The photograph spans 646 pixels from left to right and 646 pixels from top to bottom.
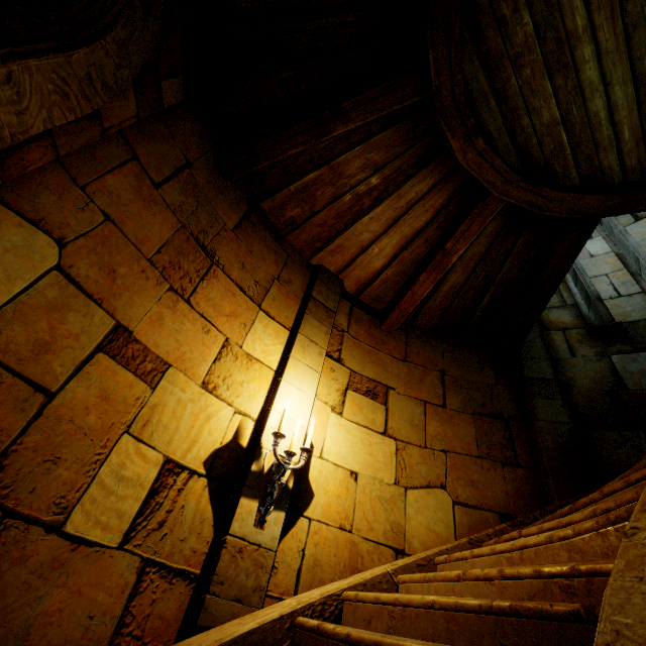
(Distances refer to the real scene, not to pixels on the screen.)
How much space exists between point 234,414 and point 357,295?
3.01 metres

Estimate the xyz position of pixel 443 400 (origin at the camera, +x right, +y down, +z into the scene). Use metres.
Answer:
(1.77, 1.13, 4.74)

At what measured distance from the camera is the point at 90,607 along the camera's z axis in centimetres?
198

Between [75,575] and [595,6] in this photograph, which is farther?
[595,6]

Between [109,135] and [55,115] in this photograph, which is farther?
[109,135]

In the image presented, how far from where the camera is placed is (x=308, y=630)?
218 centimetres

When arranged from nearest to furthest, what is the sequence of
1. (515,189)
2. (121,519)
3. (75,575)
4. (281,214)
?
(75,575)
(121,519)
(515,189)
(281,214)

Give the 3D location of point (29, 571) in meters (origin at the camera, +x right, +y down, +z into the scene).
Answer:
(-1.66, 1.41, 1.82)

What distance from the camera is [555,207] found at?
11.3 feet

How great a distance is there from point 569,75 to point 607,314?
4178 mm

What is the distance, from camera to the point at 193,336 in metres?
3.13

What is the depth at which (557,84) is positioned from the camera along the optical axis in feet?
9.51

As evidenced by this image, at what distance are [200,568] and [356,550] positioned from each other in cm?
152

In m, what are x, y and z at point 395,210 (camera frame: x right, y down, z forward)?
(0.96, -1.49, 4.29)

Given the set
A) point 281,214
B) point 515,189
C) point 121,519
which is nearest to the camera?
point 121,519

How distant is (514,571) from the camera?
184 centimetres

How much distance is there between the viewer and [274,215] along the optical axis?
470 centimetres

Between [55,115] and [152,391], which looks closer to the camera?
[55,115]

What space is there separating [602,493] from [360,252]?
3.69 meters

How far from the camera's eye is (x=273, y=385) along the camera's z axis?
3.58 meters

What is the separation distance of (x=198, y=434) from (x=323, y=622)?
1.66 meters

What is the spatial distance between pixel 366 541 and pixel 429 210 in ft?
12.8

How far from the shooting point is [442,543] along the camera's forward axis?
11.5 ft
